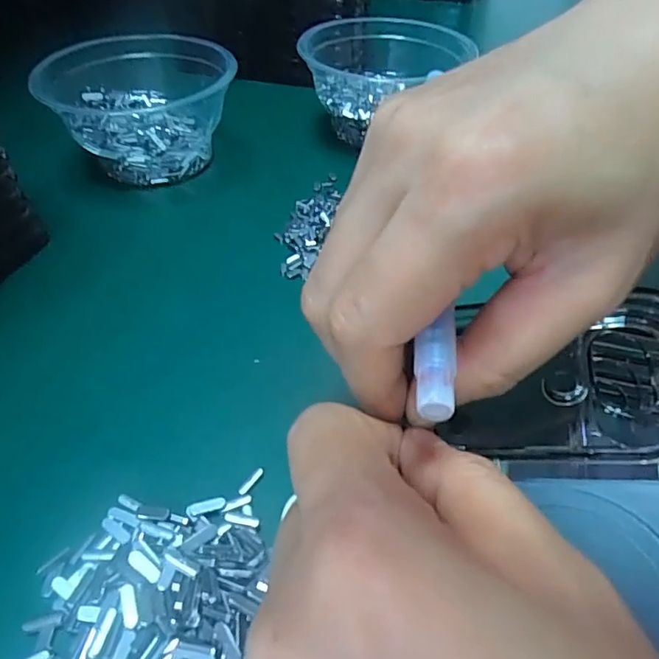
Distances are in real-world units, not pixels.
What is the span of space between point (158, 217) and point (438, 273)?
24.6 cm

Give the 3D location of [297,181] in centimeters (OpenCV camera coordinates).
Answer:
(-2.0, -9.2, 33.9)

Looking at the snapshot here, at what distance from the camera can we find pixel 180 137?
345 mm

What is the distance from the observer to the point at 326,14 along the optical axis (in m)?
0.392

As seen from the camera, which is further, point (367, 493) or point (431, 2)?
point (431, 2)

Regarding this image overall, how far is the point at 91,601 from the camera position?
0.158 meters

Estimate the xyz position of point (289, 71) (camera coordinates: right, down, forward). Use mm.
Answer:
(-31, -199, 419)

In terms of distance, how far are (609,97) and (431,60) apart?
30.6cm

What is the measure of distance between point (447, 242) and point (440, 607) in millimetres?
66

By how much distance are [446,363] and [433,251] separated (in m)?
0.027

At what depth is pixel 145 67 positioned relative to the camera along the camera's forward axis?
0.348 meters

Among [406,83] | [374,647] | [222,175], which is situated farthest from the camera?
[406,83]

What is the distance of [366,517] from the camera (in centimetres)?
8.9

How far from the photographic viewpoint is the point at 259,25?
0.403m

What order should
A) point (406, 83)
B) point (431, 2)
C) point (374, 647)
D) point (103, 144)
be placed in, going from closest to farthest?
point (374, 647) → point (103, 144) → point (406, 83) → point (431, 2)

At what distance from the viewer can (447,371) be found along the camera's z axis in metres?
0.122

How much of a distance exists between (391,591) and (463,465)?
1.96 inches

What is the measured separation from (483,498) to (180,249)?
25.2 centimetres

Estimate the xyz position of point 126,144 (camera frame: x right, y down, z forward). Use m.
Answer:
(-0.117, -0.107, 0.314)

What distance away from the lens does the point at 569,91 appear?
11.3cm

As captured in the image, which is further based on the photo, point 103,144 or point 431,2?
point 431,2

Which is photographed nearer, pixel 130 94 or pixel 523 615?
pixel 523 615

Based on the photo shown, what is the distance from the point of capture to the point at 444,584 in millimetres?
81
